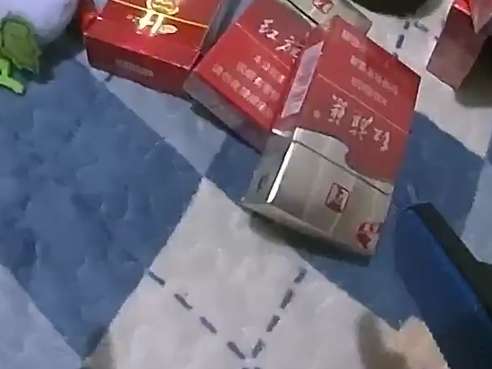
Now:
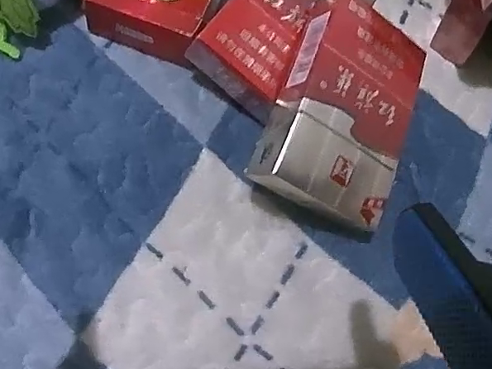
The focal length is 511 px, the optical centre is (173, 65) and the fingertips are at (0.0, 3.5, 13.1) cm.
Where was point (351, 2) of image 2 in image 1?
[344, 31]
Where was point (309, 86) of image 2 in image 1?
[303, 116]
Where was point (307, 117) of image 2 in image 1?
[301, 146]
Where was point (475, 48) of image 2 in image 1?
[470, 69]
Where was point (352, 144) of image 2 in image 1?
[347, 171]
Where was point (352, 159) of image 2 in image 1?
[347, 185]
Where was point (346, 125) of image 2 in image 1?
[340, 153]
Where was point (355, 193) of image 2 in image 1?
[350, 218]
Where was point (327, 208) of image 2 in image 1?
[323, 234]
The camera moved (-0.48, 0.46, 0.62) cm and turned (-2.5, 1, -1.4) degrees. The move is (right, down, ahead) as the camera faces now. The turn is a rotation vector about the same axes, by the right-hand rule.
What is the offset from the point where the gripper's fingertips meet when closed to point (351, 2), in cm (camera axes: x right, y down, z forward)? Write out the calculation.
In image 1: (344, 31)
Lens distortion: too large to triangulate
Estimated depth ≈ 21.3 cm
Right of the camera ≈ 7.8 cm
Down from the camera ≈ -2.8 cm
From the fingertips = (right, down, depth) − fingertips = (7.8, -2.8, 21.3) − (0.0, 3.5, 13.1) = (7.8, -6.3, 8.2) cm
Between the fingers? no
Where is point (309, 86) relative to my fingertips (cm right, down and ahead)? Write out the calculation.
In image 1: (303, 116)
Lens distortion: small
With the camera's turn undone = (303, 116) rotated by (2.5, -1, 1.4) degrees = (292, 96)
Parallax in x = 292 − 309 = -17 px
Pixels from centre = 292 − 173 = 119 px
Depth = (focal length × move right − pixels from centre × move ahead) ÷ parallax = (511 × (-0.48) − 119 × 0.62) ÷ (-17) = (-245.28 − 73.78) ÷ (-17) = -319.06 ÷ (-17) = 18.8 cm
Right of the camera = (x − centre x) × depth ÷ focal length = (309 − 173) × 18.8 ÷ 511 = 5.0 cm
Down from the camera = (y − centre y) × depth ÷ focal length = (86 − 65) × 18.8 ÷ 511 = 0.8 cm
From the fingertips = (right, down, depth) − fingertips = (5.0, 0.8, 18.8) − (0.0, 3.5, 13.1) = (5.0, -2.7, 5.7) cm
Between the fingers? no
